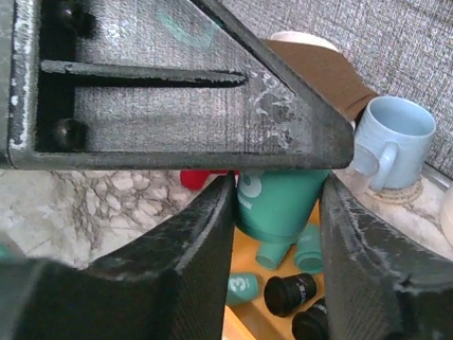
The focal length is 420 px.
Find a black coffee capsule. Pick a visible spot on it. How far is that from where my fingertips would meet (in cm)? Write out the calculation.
Where the fingertips would meet: pixel (267, 187), depth ≈ 14.9 cm
Black coffee capsule: pixel (285, 293), depth ≈ 36.7 cm
Ahead = object depth − fingertip depth = 36.7 − 14.9 = 21.8 cm
Right of the fingertips ≈ 0.7 cm
Down from the fingertips ≈ 12.1 cm
Distance = √(ahead² + right² + down²) = √(21.8² + 0.7² + 12.1²) = 24.9 cm
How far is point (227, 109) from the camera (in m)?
0.109
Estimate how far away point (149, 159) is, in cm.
10.2
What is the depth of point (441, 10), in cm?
57.7
